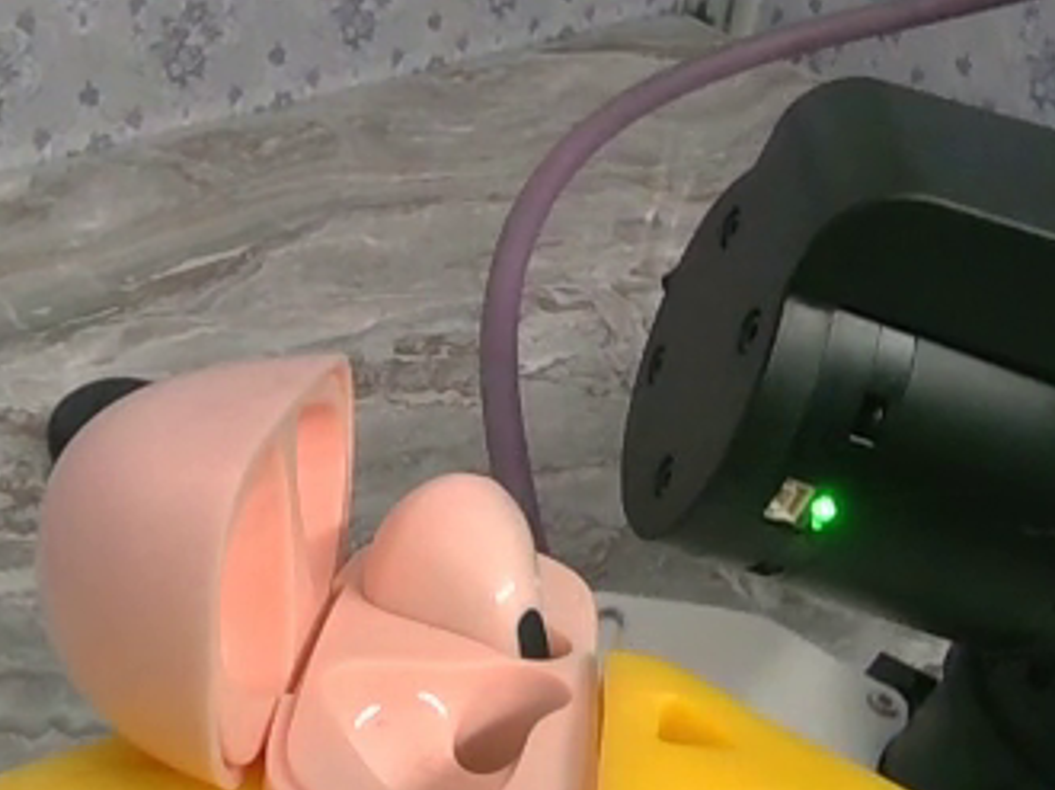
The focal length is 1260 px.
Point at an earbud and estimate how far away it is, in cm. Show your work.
Location: (449, 564)
Edges: (383, 527), (537, 578)
Apparent span = √((537 - 383)² + (578 - 527)²) = 162 px
Real span ≈ 1.2 cm
Distance = focal length × real span / apparent span = 1260 × 1.2 / 162 = 9.3 cm
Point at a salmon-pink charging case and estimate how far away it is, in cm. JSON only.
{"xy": [420, 750], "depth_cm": 7.8}
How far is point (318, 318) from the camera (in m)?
0.53
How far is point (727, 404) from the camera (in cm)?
16.5
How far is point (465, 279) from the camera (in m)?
0.56
